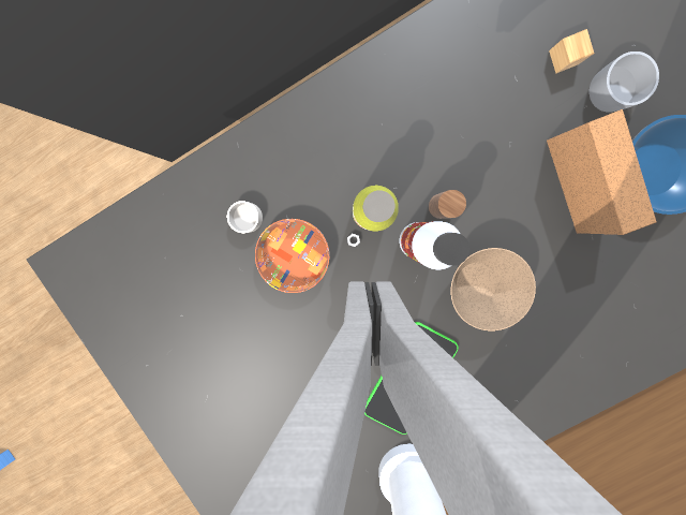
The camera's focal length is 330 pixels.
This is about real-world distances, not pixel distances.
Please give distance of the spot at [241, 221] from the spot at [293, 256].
Around 0.085 m.

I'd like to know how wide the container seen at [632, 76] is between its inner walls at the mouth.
Around 0.056 m.

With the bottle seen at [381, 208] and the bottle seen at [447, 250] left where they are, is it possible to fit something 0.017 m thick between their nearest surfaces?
Yes.

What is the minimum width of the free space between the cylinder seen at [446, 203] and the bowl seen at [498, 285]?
Around 0.049 m.

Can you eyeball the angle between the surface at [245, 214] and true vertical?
Around 90°.

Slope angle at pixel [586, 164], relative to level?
Around 90°.

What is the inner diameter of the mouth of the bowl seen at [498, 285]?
Around 0.101 m.

